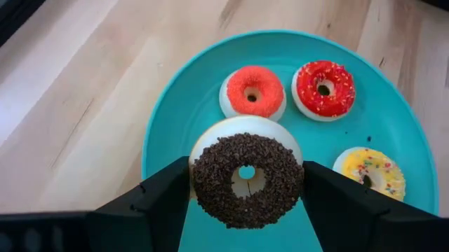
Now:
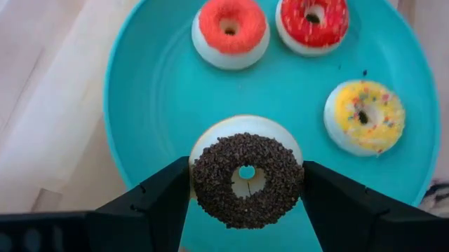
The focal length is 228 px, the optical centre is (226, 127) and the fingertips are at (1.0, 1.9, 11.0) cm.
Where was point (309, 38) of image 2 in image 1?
[321, 107]
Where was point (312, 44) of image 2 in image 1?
[323, 112]
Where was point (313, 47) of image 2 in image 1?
[324, 115]
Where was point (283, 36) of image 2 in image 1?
[298, 104]
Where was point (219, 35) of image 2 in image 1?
[243, 101]
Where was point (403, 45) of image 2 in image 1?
[403, 120]
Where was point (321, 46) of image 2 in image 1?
[331, 114]
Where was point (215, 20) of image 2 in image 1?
[241, 88]
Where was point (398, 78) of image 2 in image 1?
[399, 148]
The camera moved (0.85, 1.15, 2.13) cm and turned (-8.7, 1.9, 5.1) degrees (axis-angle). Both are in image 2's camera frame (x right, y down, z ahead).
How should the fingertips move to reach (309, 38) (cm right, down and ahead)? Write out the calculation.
Same point in image 1: (321, 107)
Lens distortion: small
Corrected for the turn = (321, 107) rotated by (8.7, -1.9, -5.1) degrees = (311, 64)
Shift in y = 64 − 38 = 26 px
Pixels from centre = 64 − 127 = -63 px
Depth = (focal length × move down − pixels from centre × move ahead) ÷ shift = (228 × 1.15 − (-63) × 2.13) ÷ 26 = (262.2 − (-134.19)) ÷ 26 = 396.39 ÷ 26 = 15.2 cm
Right of the camera ≈ 5.6 cm
Down from the camera ≈ -6.1 cm
Offset = (right, down, depth) − fingertips = (5.6, -6.1, 15.2) − (1.0, 1.9, 11.0) = (4.6, -8.0, 4.2) cm
If I closed now, would that point be between the fingertips? no
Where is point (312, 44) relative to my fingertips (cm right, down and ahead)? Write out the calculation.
Same point in image 1: (323, 112)
Lens distortion: small
Corrected for the turn = (323, 112) rotated by (8.7, -1.9, -5.1) degrees = (313, 69)
Shift in y = 69 − 44 = 25 px
Pixels from centre = 69 − 127 = -58 px
Depth = (focal length × move down − pixels from centre × move ahead) ÷ shift = (228 × 1.15 − (-58) × 2.13) ÷ 25 = (262.2 − (-123.54)) ÷ 25 = 385.74 ÷ 25 = 15.4 cm
Right of the camera = (x − centre x) × depth ÷ focal length = (312 − 226) × 15.4 ÷ 228 = 5.8 cm
Down from the camera = (y − centre y) × depth ÷ focal length = (44 − 127) × 15.4 ÷ 228 = -5.6 cm
Offset = (right, down, depth) − fingertips = (5.8, -5.6, 15.4) − (1.0, 1.9, 11.0) = (4.8, -7.5, 4.4) cm
If I closed now, would that point be between the fingertips? no
